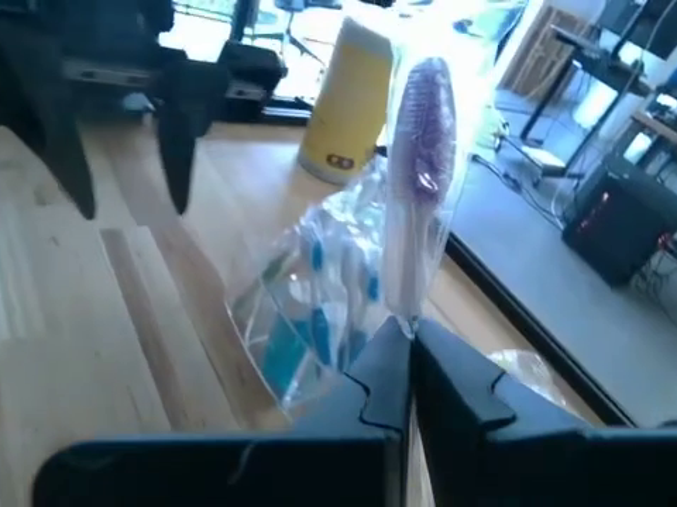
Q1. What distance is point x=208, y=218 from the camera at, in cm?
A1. 50.6 centimetres, roughly.

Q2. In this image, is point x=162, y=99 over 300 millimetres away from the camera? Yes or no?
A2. no

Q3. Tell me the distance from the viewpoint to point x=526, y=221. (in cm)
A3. About 280.3 centimetres.

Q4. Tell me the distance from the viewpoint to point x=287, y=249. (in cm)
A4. It's about 31.8 centimetres away.

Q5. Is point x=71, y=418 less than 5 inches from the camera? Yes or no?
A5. no

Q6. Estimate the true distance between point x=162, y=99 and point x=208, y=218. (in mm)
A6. Somewhere around 266 millimetres.

